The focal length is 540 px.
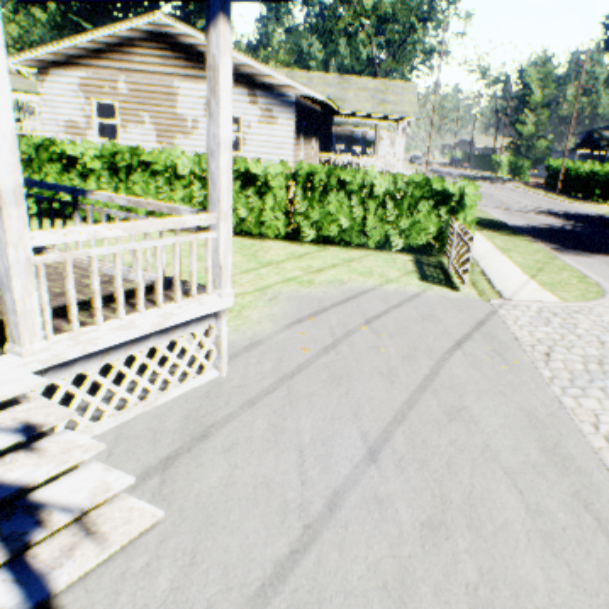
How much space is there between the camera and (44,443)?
449cm

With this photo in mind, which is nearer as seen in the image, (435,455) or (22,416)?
(22,416)

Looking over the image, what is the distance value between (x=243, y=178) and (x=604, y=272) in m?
11.2

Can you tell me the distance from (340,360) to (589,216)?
3067 centimetres

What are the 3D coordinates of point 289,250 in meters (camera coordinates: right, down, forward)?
(-0.35, -1.46, 15.63)

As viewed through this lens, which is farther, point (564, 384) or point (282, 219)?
point (282, 219)

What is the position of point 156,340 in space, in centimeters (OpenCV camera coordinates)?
(-161, 43, 628)

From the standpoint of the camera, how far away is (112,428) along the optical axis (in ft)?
19.3

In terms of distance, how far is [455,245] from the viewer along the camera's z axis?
14.3 m

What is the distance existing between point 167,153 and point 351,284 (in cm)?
735

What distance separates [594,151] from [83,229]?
73.5 m

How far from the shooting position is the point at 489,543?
4.24 m

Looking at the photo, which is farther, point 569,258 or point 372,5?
point 372,5

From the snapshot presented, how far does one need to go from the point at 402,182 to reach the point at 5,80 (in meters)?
12.2

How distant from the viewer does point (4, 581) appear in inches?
143

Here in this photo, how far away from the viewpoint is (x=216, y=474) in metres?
5.13

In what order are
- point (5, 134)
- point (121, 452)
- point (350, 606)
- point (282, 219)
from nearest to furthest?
point (350, 606), point (5, 134), point (121, 452), point (282, 219)

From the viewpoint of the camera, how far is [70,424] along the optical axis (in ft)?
19.5

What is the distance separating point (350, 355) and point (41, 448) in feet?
15.4

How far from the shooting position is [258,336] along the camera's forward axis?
8781 millimetres

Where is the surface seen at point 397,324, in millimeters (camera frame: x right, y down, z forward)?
(1727, 394, 9761)

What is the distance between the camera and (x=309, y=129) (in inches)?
1109

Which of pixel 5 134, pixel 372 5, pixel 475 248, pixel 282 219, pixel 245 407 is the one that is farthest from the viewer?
pixel 372 5
